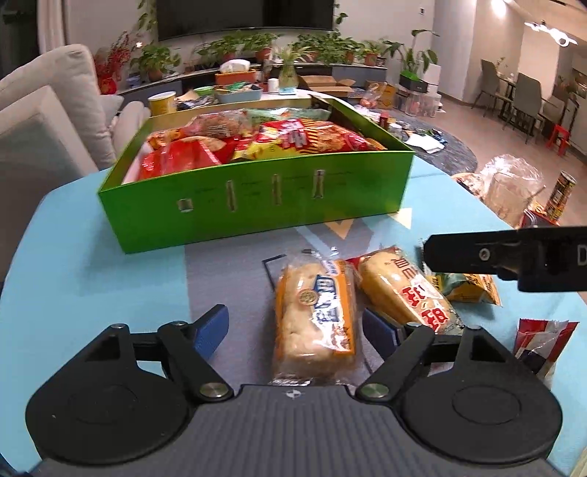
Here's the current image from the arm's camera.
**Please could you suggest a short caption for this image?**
Gripper reaching for a wrapped snack

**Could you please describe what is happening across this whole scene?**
A black gripper is positioned around an orange-brown wrapped package on a table, with more shiny packets lying nearby. Behind them is a green box filled with colourful packets, mostly red and yellow. The background shows a room with a pale armchair, potted plants, a dark screen and a dining area.

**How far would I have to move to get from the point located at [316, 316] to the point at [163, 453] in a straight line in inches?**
Measured in 3D, the distance from the point located at [316, 316] to the point at [163, 453] is 4.0 in.

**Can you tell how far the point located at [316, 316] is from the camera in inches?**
Relative to the camera, the point located at [316, 316] sits at a depth of 5.2 in.

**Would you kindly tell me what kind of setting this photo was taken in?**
It was taken indoors, in what looks like a living area with a dining space beyond it.

